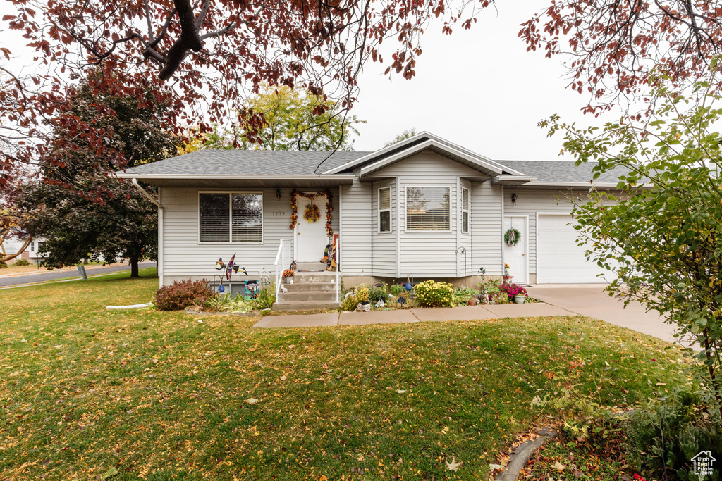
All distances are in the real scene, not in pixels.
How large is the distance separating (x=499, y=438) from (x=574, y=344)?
2.81 metres

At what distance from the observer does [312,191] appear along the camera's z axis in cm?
943

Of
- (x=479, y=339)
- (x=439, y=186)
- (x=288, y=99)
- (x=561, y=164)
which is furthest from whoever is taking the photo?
(x=288, y=99)

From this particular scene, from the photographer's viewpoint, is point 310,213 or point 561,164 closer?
point 310,213

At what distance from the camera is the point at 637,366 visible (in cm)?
383

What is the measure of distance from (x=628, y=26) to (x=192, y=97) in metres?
6.74

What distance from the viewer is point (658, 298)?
2.18 metres

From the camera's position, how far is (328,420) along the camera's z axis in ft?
9.70

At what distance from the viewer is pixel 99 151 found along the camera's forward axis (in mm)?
4070

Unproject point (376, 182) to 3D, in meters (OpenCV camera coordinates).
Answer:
(0.49, -1.80, 8.93)

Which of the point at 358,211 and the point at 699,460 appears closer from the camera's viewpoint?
the point at 699,460

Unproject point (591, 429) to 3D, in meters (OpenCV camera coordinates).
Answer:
(2.20, 1.81, 2.74)

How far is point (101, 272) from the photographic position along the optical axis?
21.5 meters

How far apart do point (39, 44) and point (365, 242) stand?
24.3 feet

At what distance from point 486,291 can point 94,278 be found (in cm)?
2014

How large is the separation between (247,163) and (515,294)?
363 inches

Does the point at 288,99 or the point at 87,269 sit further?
the point at 87,269

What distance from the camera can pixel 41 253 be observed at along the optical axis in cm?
1509

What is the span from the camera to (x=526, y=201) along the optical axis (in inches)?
381

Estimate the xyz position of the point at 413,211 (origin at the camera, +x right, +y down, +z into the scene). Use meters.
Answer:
(1.55, -0.85, 8.45)

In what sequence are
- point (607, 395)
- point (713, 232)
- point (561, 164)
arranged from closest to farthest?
point (713, 232)
point (607, 395)
point (561, 164)

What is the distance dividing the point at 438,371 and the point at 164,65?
5640mm

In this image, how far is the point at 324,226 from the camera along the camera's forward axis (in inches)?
374
